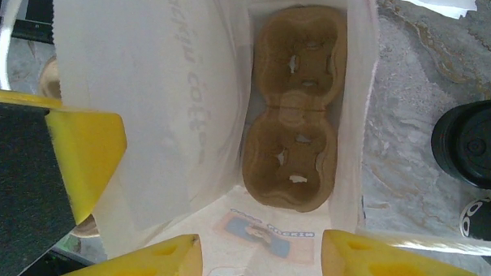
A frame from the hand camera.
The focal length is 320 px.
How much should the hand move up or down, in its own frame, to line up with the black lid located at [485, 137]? down 6.5cm
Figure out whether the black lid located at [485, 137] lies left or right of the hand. right
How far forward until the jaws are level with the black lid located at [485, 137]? 19.9cm
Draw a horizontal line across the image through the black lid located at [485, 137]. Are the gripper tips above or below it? below
